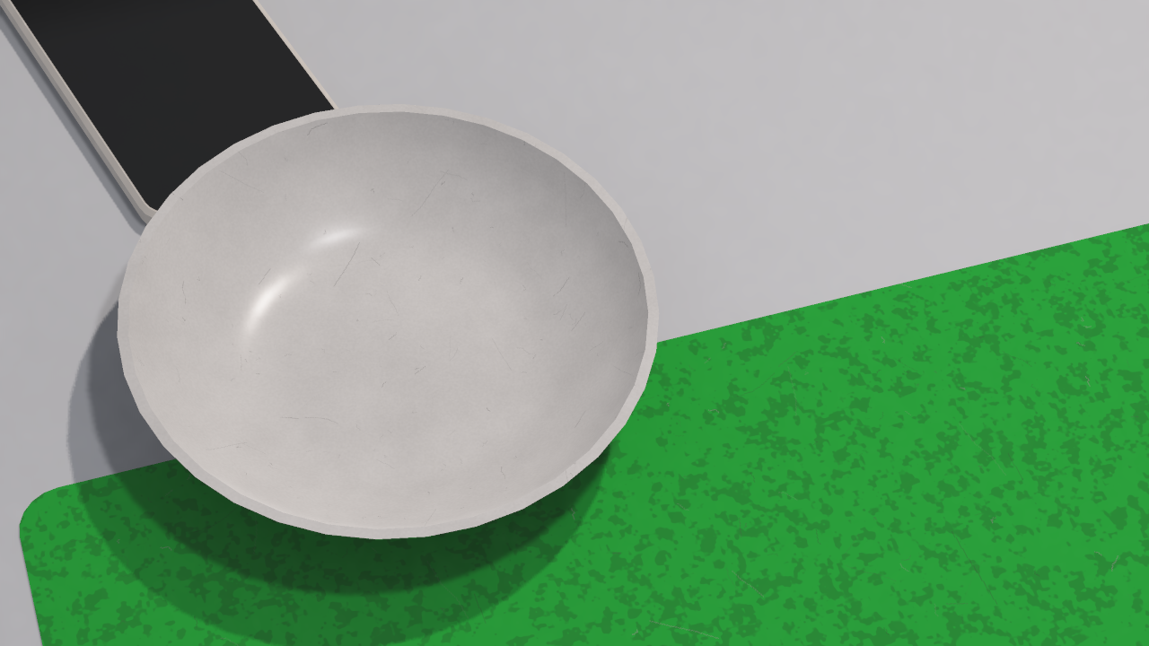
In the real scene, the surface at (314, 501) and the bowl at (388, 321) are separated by 6.8cm, point to point.
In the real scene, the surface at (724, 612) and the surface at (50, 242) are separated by 22.9cm, point to point.
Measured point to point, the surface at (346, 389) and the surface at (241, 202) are 6.5cm apart.
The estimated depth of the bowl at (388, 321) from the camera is 63.8cm.
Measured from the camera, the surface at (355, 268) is 64.9cm away.
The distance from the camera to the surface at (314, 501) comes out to 59.2cm.
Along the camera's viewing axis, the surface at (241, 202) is 64.0cm out.
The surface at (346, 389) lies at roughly 62.3cm from the camera.
